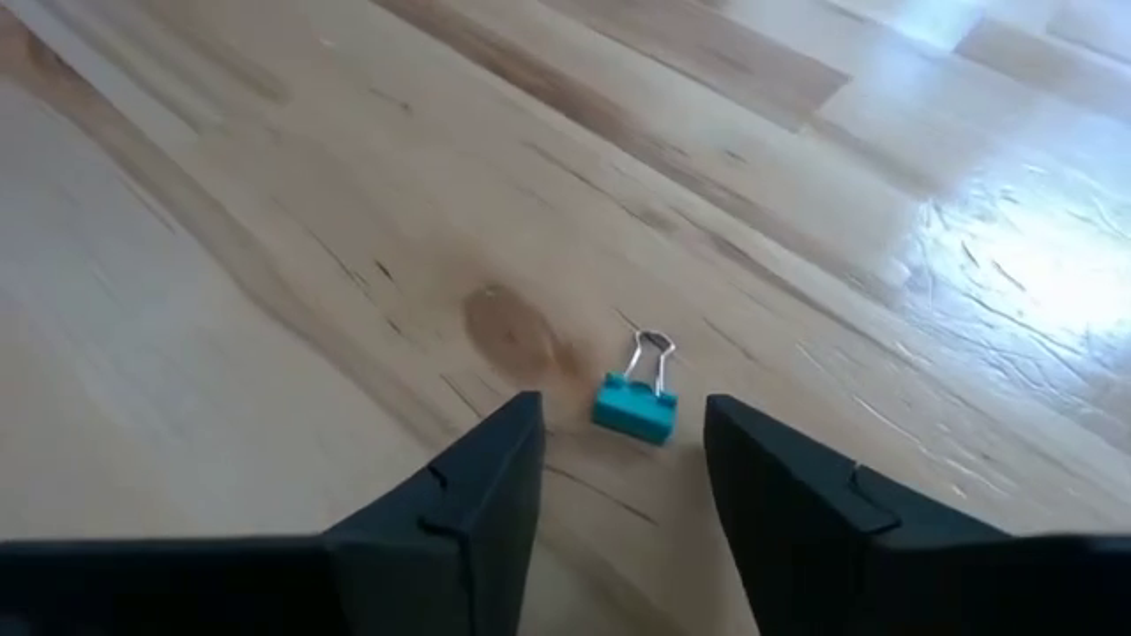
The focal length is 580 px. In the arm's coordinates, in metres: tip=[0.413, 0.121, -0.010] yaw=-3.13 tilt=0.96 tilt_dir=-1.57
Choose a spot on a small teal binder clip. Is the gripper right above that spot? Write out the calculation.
Small teal binder clip: pixel (635, 405)
Where the gripper would land: (632, 421)
Gap right in the picture ≈ 0.001 m
Gap up in the picture ≈ 0.003 m
Picture right, in the arm's axes = (cos(yaw), sin(yaw)) = (cos(-3.13), sin(-3.13)) = (-1.000, -0.012)
Picture up, in the arm's axes = (-sin(yaw), cos(yaw)) = (0.012, -1.000)
Move = gap right × picture right + gap up × picture up = 0.001 × (-1.000, -0.012) + 0.003 × (0.012, -1.000) = (-0.001, -0.003) m
Target = tip + move = (0.413, 0.121) + (-0.001, -0.003) = (0.412, 0.118) m
Distance to move = √((-0.001)² + (-0.003)²) = 0.003 m
Lined up (within 0.02 m)? 0.003 < 0.02, so yes
